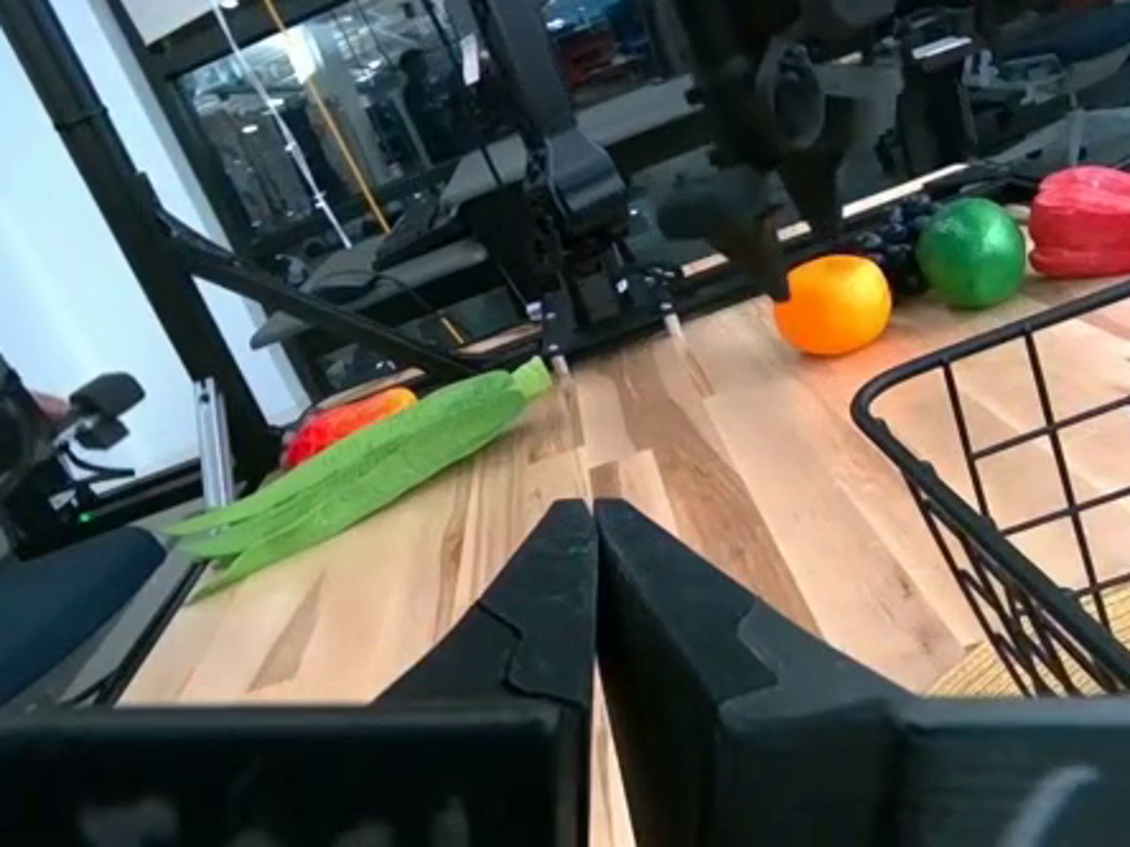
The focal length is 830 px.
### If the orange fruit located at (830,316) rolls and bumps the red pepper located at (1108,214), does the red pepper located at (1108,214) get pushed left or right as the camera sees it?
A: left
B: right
B

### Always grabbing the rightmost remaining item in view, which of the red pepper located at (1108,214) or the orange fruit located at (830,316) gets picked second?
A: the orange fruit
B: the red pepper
A

